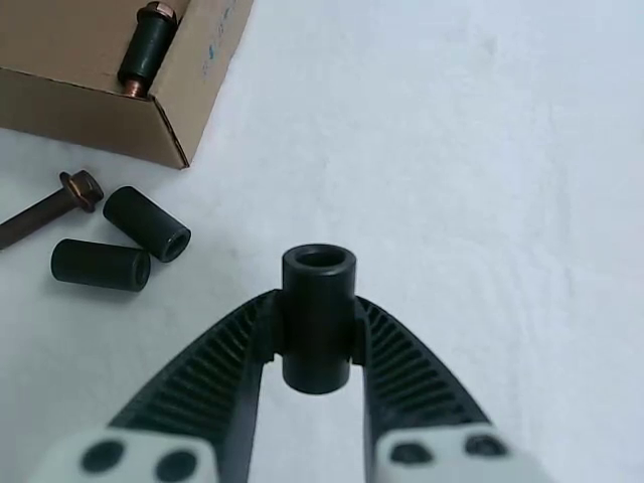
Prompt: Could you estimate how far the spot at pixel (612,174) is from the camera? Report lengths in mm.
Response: 225 mm.

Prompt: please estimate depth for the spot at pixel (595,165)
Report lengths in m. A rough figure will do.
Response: 0.23 m.

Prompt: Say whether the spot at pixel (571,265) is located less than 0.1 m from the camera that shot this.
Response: No.

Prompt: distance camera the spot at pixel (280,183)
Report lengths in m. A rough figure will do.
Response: 0.22 m.

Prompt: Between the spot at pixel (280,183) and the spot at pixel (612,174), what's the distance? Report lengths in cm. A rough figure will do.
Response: 16 cm.

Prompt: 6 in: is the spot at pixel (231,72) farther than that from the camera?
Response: Yes.

